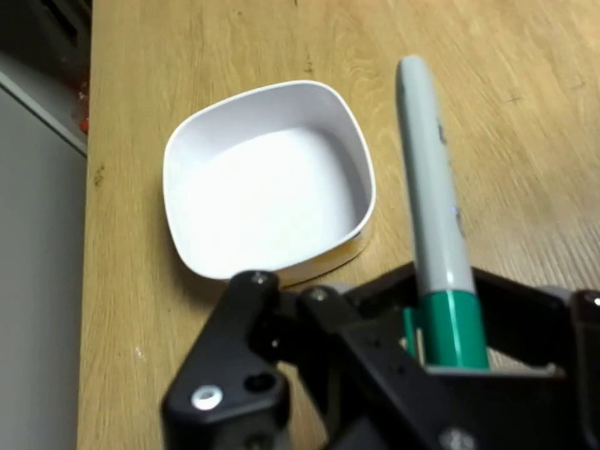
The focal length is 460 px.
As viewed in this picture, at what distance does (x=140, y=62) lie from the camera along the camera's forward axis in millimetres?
584

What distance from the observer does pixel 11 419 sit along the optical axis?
72.9cm

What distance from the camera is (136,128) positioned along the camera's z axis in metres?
0.534

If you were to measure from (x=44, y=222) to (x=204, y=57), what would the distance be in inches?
22.73

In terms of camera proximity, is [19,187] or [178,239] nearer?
[178,239]

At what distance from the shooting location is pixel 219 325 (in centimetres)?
10.8

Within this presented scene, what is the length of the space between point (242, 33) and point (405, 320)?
1.690 feet

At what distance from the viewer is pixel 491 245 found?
388 millimetres

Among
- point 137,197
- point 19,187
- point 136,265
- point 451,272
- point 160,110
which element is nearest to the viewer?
point 451,272

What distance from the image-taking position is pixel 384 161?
445 mm

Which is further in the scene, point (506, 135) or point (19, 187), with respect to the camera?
point (19, 187)

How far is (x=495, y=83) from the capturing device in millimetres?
455

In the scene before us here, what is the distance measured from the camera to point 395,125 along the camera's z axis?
0.460 meters

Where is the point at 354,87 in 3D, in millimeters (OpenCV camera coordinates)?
(59, -149, 491)

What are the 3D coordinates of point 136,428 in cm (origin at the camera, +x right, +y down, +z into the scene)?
(-13.4, 16.7, 38.8)

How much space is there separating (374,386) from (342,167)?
37.7cm

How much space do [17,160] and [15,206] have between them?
104 millimetres

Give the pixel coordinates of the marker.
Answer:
[434, 175]
